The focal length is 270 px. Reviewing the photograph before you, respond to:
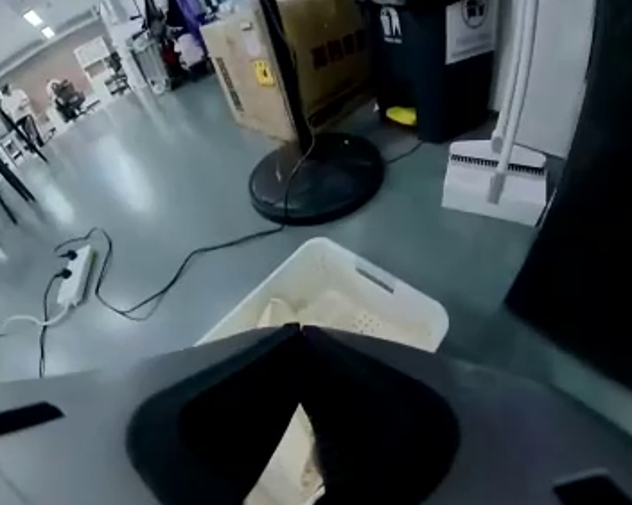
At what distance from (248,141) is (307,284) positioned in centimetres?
80.7

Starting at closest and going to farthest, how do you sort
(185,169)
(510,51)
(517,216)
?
(517,216) → (510,51) → (185,169)

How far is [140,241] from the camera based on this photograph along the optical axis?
788mm

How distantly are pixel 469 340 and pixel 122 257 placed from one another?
36.64 inches

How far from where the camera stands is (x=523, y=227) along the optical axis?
1.757 ft

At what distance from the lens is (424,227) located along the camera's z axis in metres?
0.606

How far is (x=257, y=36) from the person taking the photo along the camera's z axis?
0.626 meters

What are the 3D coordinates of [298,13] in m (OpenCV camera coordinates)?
(-0.046, -0.727, 0.630)

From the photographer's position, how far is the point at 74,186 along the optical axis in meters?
1.258

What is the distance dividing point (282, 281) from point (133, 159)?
4.465 ft

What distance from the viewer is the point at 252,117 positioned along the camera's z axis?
1030 mm

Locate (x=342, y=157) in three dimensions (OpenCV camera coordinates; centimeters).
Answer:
(7.8, -27.4, 74.9)

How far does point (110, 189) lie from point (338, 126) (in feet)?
3.668

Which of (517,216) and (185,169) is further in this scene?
(185,169)

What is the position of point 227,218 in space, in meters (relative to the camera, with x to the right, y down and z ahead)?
(-0.263, -0.096, 0.771)

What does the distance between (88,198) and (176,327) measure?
106.0 centimetres

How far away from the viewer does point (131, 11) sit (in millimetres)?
2534

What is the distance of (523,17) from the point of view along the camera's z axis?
0.275 metres

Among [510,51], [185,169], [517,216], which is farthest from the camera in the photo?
[185,169]

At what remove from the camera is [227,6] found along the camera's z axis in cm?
92.6

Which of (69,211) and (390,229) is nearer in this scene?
(390,229)

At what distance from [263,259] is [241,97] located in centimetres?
74.6

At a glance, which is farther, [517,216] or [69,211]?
[69,211]
